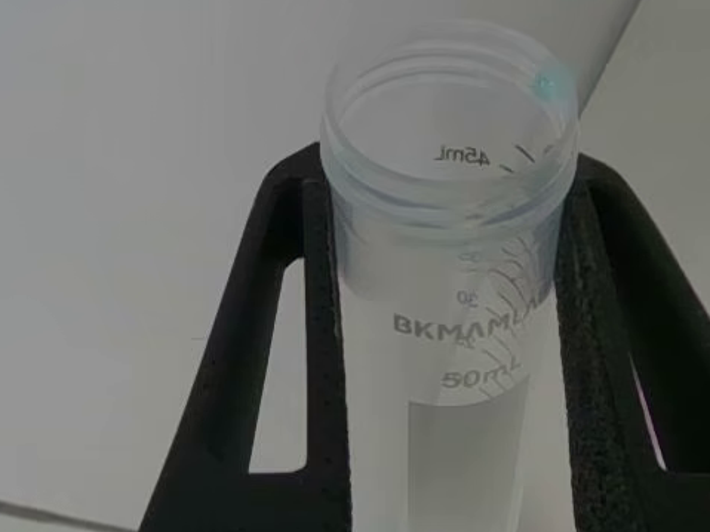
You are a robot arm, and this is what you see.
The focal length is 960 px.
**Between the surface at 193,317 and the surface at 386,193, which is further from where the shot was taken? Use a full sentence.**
Of the surface at 386,193 and the surface at 193,317, the camera is farther from the surface at 193,317.

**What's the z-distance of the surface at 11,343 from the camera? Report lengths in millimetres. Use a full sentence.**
The distance between the camera and the surface at 11,343 comes out to 349 mm.

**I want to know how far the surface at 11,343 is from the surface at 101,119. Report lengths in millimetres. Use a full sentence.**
In the real scene, the surface at 11,343 and the surface at 101,119 are separated by 88 mm, point to point.

